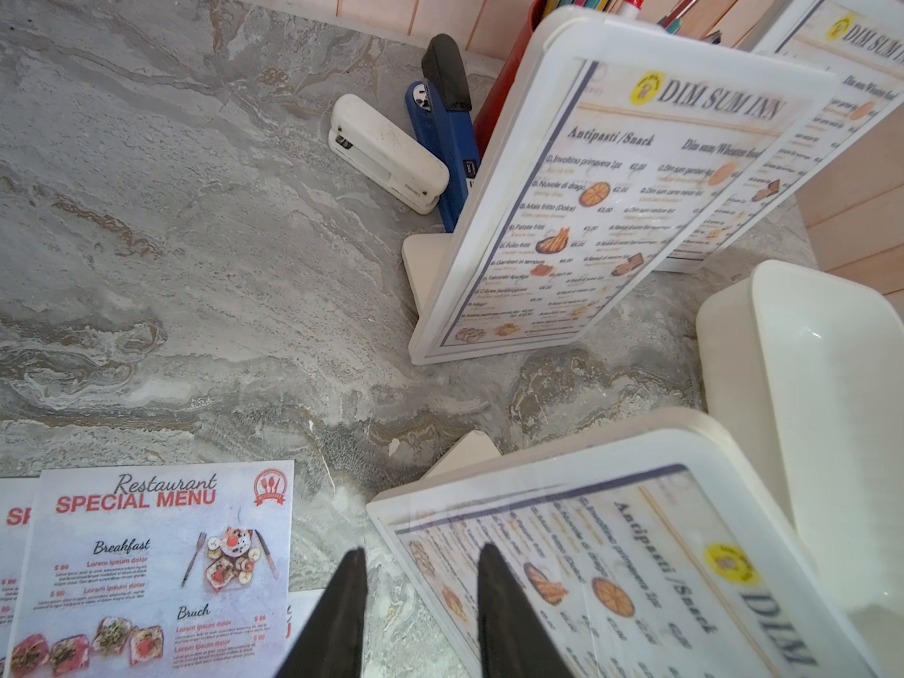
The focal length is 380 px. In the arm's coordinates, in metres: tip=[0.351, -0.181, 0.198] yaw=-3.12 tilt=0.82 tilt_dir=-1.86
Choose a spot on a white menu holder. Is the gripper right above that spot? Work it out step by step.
White menu holder: pixel (805, 31)
Where the gripper would land: (340, 505)
Error right in the picture ≈ 0.237 m
Error up in the picture ≈ 0.254 m
Picture right, in the arm's axes = (cos(yaw), sin(yaw)) = (cos(-3.12), sin(-3.12)) = (-1.000, -0.022)
Picture up, in the arm's axes = (-sin(yaw), cos(yaw)) = (0.022, -1.000)
Move = error right * picture right + error up * picture up = 0.237 * (-1.000, -0.022) + 0.254 * (0.022, -1.000) = (-0.231, -0.259) m
Goal = tip + move = (0.351, -0.181) + (-0.231, -0.259) = (0.120, -0.440) m
Length of the move = sqrt((-0.231)^2 + (-0.259)^2) = 0.347 m
Lined up (within 0.02 m)? 0.347 >= 0.02, so no
